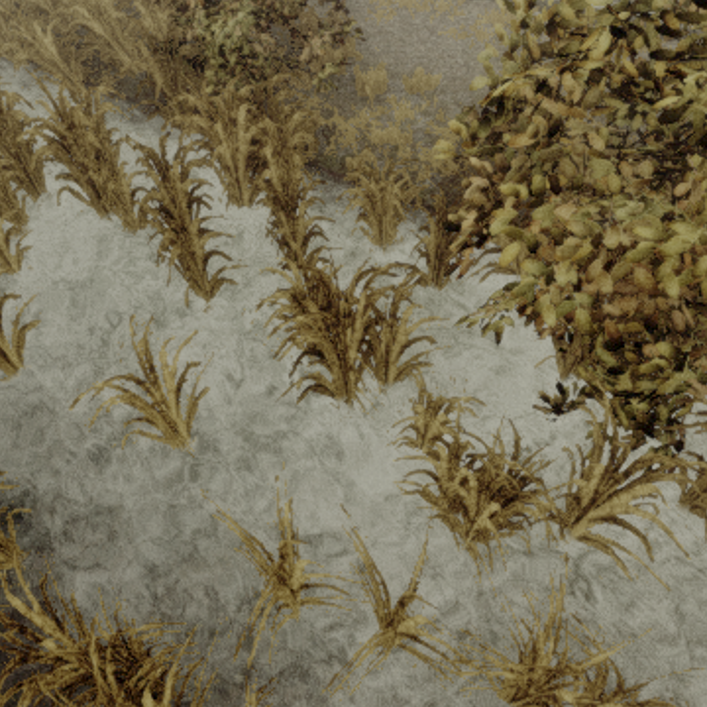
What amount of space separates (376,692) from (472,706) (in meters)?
0.66

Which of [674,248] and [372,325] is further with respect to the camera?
[372,325]

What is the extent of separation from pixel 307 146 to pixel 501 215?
4.00 metres

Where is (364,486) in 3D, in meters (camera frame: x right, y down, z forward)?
(0.05, 1.10, 5.54)

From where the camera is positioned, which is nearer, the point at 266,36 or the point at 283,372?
the point at 283,372

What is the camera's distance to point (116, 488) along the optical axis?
18.0 ft

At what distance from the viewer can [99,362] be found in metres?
6.16

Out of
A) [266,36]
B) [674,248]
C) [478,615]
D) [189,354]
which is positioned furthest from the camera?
[266,36]

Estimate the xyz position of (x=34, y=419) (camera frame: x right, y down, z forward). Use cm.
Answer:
(-310, 63, 582)

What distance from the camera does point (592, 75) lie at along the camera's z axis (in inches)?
166

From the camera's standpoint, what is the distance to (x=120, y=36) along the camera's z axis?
7.50m

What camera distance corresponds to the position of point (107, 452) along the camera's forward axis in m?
5.66

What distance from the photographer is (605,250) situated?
3.90m

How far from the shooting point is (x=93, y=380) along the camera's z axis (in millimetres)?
6058

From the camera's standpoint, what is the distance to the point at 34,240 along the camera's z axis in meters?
7.02

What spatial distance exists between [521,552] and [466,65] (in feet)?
18.7

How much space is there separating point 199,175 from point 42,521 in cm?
435

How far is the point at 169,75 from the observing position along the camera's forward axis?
697 cm

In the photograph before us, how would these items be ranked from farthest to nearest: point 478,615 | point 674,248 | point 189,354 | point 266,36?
point 266,36
point 189,354
point 478,615
point 674,248

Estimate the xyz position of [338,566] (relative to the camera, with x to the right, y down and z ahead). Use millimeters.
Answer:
(-154, 1664, 5204)

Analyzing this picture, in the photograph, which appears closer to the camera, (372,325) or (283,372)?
(372,325)

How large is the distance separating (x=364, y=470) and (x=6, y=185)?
495 cm

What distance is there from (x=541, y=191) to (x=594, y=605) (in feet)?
10.2
